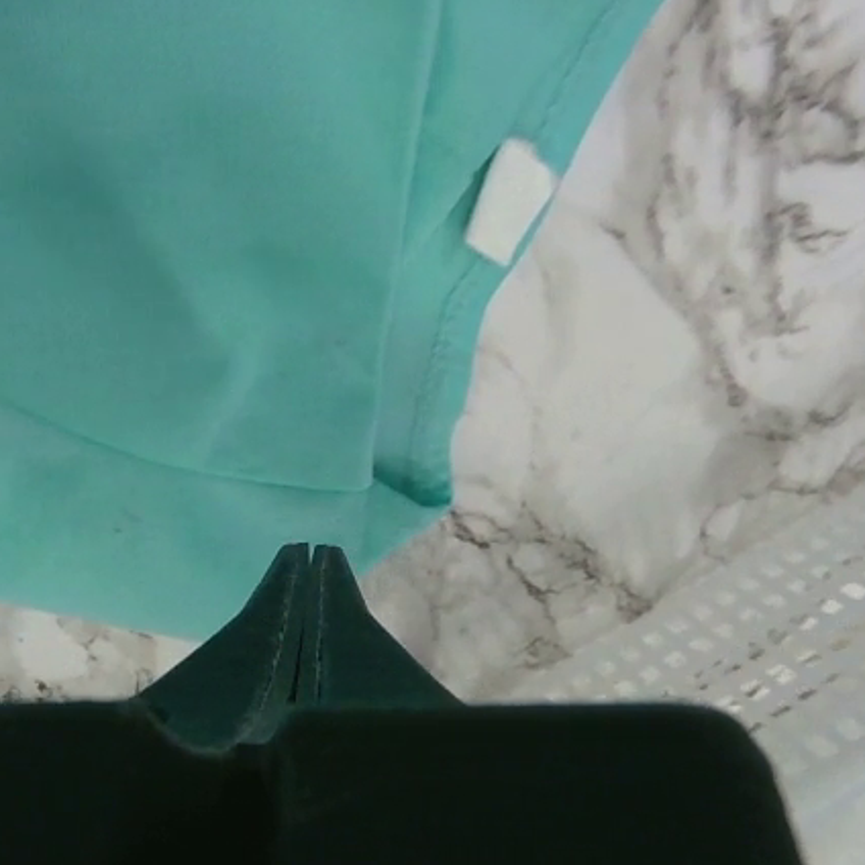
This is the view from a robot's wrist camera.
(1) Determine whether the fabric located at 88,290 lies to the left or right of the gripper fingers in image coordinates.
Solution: left
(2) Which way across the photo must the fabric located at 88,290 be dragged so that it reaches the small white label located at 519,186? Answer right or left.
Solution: right
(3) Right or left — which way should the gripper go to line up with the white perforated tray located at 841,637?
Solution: right
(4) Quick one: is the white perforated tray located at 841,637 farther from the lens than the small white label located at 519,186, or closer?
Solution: farther
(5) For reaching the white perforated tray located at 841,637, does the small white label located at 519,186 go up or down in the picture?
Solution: down
